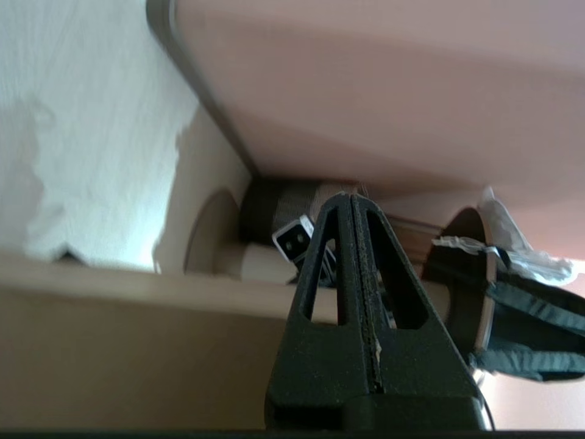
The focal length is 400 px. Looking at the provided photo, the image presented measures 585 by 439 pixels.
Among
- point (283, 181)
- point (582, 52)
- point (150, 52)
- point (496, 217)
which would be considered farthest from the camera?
point (283, 181)

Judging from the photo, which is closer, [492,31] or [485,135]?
[492,31]

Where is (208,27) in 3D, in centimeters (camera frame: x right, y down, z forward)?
(-13.3, -30.7, 64.3)

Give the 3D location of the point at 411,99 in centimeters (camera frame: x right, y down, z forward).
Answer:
(20.1, -20.3, 66.2)

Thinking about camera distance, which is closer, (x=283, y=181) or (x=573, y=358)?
(x=573, y=358)

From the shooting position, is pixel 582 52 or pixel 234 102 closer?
pixel 582 52

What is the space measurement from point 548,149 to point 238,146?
0.699 metres

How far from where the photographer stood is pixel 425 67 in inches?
23.00

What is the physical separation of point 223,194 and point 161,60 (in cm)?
42.7

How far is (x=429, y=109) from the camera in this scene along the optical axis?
671 mm

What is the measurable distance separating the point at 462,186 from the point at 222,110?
575 millimetres

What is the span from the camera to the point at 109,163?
0.610 m

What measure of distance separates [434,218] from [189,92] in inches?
29.97

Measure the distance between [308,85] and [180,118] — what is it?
10.31 inches

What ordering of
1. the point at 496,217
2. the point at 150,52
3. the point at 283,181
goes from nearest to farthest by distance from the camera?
the point at 150,52
the point at 496,217
the point at 283,181

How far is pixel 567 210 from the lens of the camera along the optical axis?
2.963ft

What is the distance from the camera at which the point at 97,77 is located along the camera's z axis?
21.84 inches

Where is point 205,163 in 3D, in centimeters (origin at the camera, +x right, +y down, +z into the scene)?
(-19.8, -12.7, 92.1)

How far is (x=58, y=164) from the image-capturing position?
51.8 cm

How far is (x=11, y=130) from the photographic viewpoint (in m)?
0.450

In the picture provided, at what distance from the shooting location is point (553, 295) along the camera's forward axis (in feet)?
2.565

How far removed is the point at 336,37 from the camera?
1.930 ft

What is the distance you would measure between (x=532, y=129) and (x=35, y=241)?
2.485 ft
